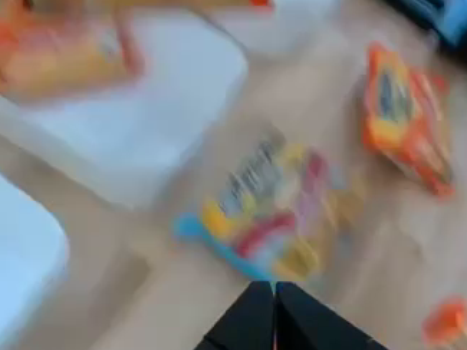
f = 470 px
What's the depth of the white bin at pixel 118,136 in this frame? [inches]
about 14.8 inches
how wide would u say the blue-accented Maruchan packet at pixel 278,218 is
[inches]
about 4.0 inches
